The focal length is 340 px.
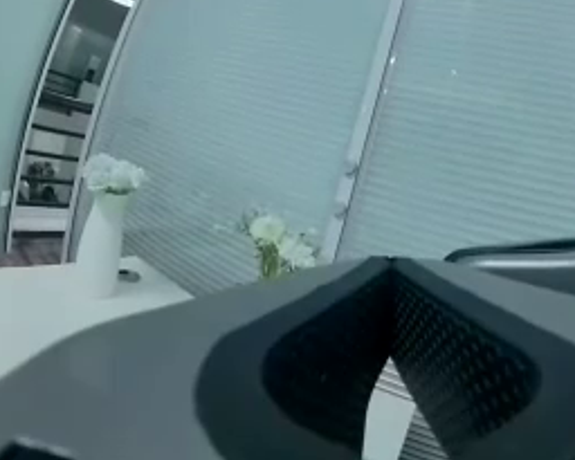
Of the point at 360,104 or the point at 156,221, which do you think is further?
the point at 156,221

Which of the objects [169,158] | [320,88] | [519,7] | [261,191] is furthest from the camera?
[169,158]

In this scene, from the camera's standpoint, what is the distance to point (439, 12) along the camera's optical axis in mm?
598

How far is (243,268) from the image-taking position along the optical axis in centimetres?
93.9

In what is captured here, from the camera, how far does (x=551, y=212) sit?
545 mm

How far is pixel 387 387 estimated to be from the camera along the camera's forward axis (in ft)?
2.504

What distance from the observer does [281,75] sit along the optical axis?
0.833 m

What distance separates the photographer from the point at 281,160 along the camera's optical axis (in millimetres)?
851

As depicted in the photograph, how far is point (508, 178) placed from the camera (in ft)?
1.903

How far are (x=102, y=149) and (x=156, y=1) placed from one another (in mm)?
600

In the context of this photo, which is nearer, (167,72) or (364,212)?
(364,212)

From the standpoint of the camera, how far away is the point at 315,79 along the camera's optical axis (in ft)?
2.567

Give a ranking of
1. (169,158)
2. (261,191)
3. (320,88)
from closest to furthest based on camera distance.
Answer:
1. (320,88)
2. (261,191)
3. (169,158)

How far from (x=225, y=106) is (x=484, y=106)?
69.4 cm

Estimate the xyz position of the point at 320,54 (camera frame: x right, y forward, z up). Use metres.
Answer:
(0.066, 0.770, 0.430)

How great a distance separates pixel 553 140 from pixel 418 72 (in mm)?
330

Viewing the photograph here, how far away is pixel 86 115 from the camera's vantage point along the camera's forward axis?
227.1 cm

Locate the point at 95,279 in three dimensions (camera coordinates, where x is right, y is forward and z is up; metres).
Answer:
(-0.412, 0.763, -0.124)

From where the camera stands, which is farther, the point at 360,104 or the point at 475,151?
the point at 360,104

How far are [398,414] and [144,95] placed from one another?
1.174 meters

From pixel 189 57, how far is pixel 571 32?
3.589 feet

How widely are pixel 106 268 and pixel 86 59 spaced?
1.938 metres

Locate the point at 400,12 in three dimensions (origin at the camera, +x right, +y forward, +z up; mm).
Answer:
(249, 643, 501)
